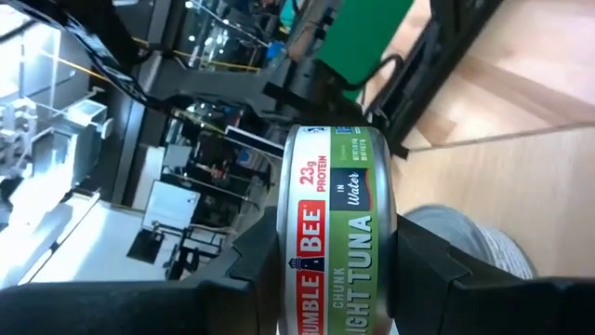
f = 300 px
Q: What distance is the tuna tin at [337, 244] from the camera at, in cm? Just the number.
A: 8.0
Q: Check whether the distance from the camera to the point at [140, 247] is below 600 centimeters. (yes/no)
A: yes
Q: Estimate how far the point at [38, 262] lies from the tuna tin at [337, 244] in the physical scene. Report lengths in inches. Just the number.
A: 188.5
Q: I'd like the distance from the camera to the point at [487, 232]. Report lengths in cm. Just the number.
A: 13.8
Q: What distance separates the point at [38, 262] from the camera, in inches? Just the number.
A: 139.5
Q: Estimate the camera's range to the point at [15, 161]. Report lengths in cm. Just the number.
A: 324.9
